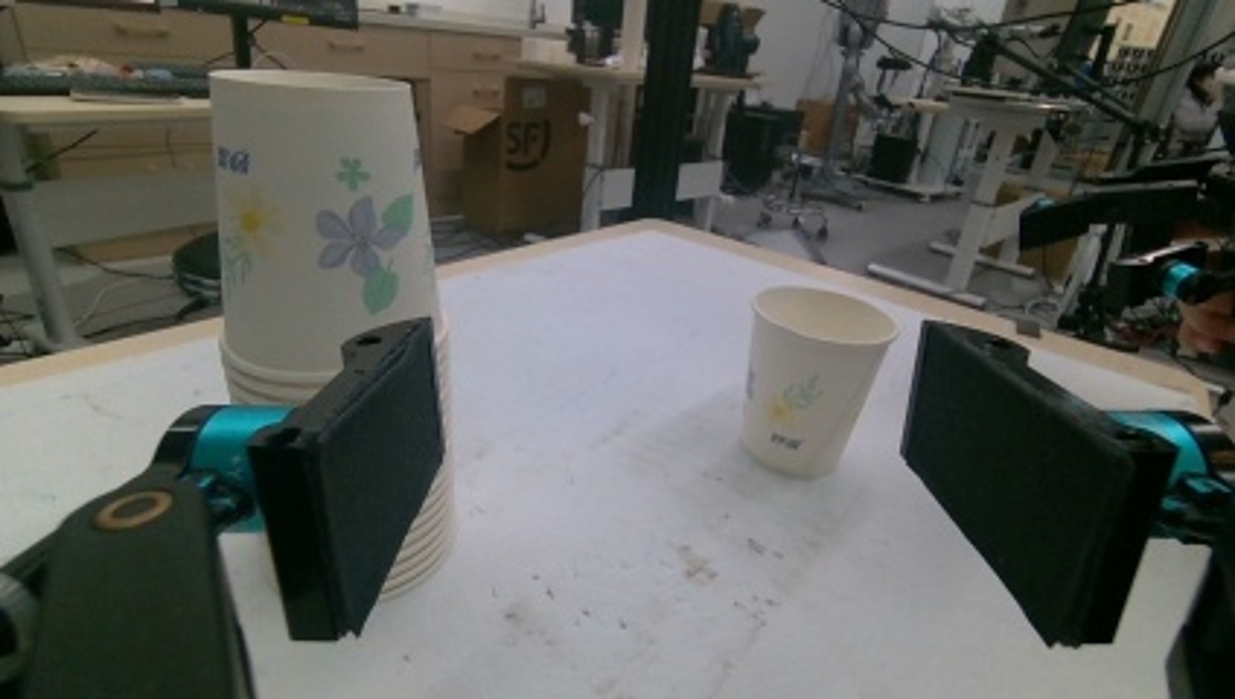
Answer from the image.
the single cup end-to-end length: 9.8 cm
